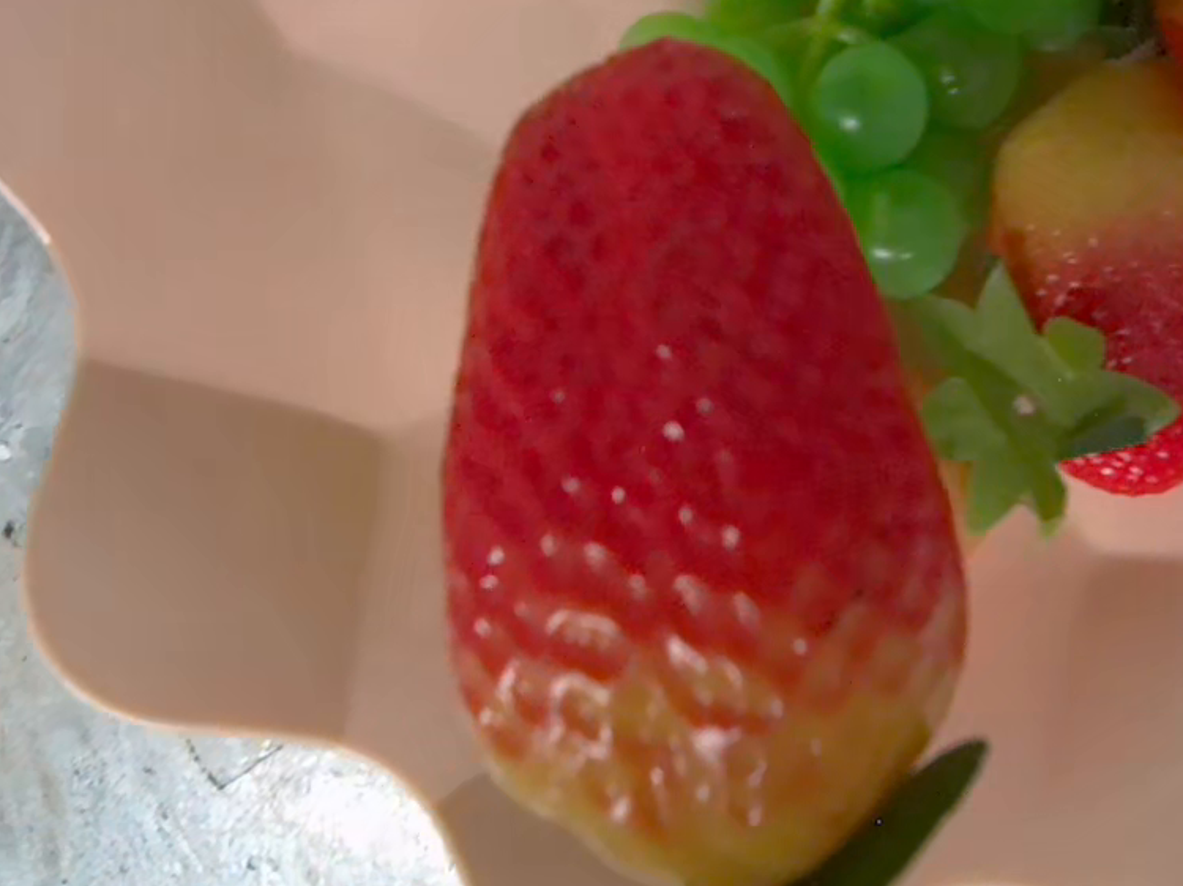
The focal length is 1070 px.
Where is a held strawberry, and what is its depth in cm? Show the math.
Position in the image: (691, 464)
Edge pixels: (541, 102), (797, 881)
Size in the image = sqrt((797 - 541)^2 + (881 - 102)^2) = 820 px
True size ≈ 6.0 cm
Depth = focal length * true size / size in the image = 1070 * 6.0 / 820 = 7.8 cm
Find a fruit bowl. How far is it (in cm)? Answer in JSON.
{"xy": [273, 7], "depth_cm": 19.0}
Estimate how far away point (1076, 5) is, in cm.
15.2
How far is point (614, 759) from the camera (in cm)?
7.2
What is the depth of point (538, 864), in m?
0.160
